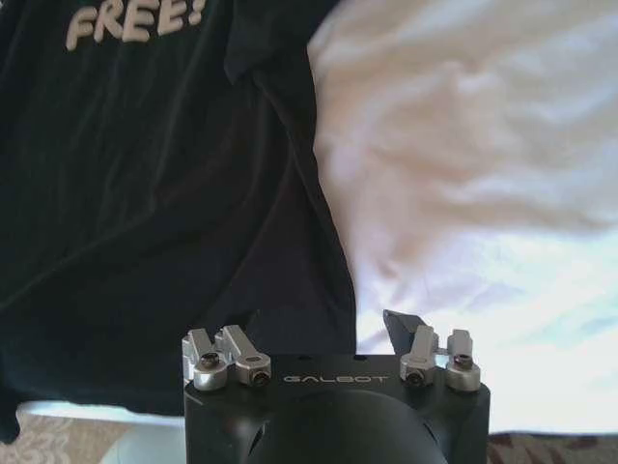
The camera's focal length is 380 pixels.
Query: distance from camera to the point at [433, 189] in mm? Answer in a sentence.
Result: The camera is separated from the point at [433, 189] by 251 mm.
Query: How much deeper does the point at [147, 141] sit in the image than the point at [479, 78] in mm? Answer in a sentence.
Result: The depth of the point at [147, 141] exceeds that of the point at [479, 78] by 60 mm.
Query: Which of the point at [38, 332] or the point at [406, 244] is the shorter distance from the camera? Answer in a sentence.
Result: The nearer to the camera, of the point at [38, 332] and the point at [406, 244], is the point at [406, 244].
Query: Let me know the depth of the point at [181, 143]. Measure in mm. Answer in a sentence.
Result: Looking through the camera, the point at [181, 143] is about 300 mm away.
Query: depth from camera for the point at [138, 109]
Measure in mm. Answer in a sentence.
Result: The scene depth at the point at [138, 109] is 329 mm.
Query: Judging from the image, how far is the point at [181, 143] from the point at [138, 109] in mm? Answer in a sentence.
Result: The segment joining the point at [181, 143] and the point at [138, 109] has a length of 66 mm.
